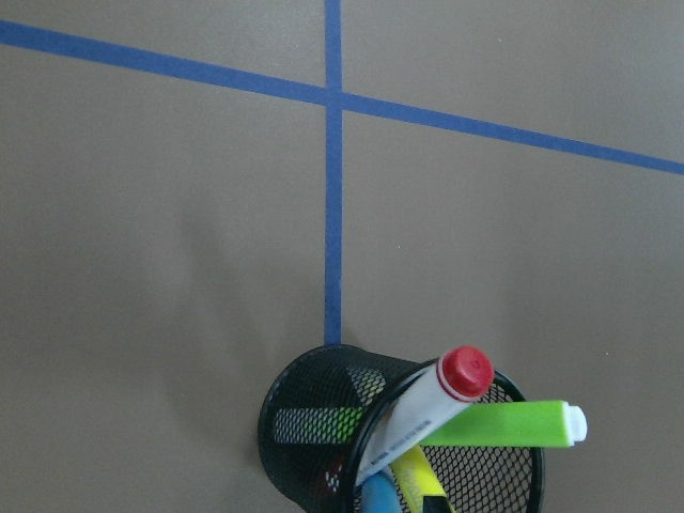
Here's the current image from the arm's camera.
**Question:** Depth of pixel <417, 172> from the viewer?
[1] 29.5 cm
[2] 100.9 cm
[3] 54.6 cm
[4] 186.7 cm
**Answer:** 1

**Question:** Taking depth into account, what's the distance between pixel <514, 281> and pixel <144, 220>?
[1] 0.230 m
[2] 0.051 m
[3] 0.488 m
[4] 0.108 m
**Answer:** 1

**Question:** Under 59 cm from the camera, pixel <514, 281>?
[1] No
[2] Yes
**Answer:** 2

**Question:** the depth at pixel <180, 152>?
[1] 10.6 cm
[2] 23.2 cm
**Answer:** 2

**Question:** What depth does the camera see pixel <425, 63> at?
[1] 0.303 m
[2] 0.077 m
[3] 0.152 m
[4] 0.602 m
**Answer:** 1

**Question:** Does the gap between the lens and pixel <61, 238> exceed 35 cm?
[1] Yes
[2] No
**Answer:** 2

